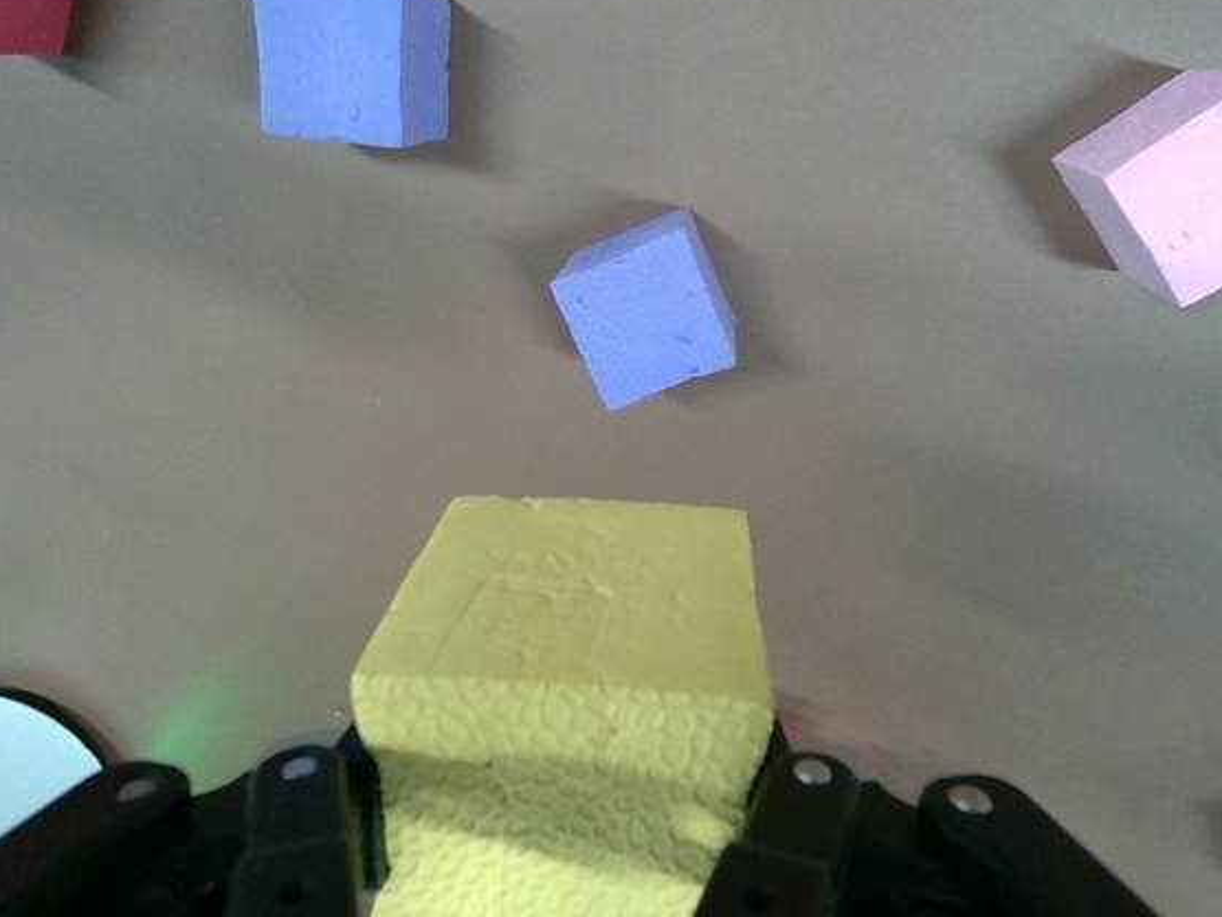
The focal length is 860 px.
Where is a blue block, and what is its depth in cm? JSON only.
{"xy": [354, 49], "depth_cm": 32.1}
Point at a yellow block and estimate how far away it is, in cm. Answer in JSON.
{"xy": [565, 691], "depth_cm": 11.2}
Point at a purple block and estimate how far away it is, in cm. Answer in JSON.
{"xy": [1201, 185], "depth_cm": 30.6}
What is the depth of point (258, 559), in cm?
49.1
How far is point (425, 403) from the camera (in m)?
0.44
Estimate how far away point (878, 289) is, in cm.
39.1
